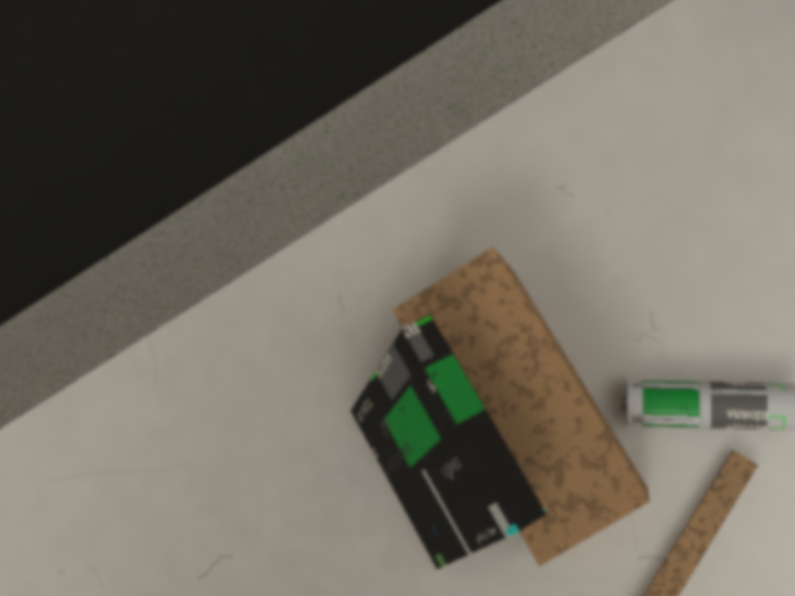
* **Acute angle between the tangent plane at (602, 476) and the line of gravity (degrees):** 90
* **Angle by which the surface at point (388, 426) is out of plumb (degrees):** 31
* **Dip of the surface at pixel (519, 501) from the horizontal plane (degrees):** 31
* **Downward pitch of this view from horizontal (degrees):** 74
